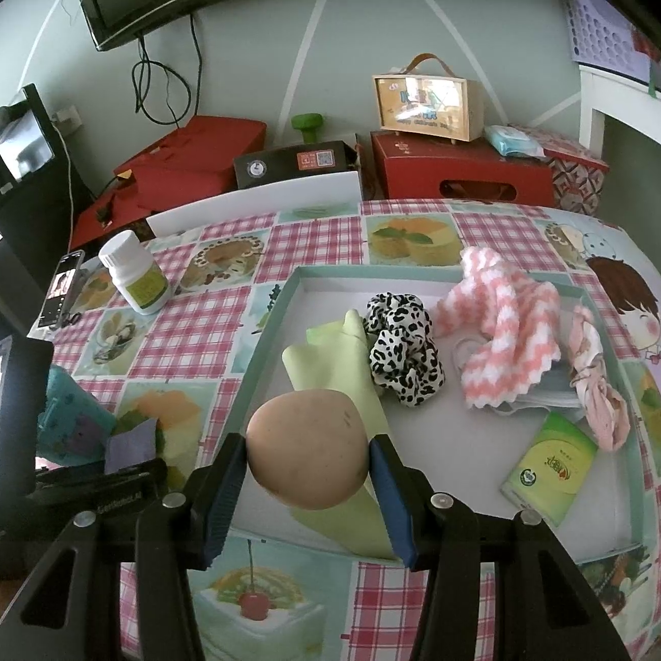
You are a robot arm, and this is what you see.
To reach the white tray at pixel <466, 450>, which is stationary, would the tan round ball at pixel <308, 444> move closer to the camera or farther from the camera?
farther
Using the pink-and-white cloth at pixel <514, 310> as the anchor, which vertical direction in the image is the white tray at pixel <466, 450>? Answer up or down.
down
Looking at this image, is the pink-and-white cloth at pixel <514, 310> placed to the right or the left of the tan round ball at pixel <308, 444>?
right
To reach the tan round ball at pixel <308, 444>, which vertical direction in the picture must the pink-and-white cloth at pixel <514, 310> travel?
down
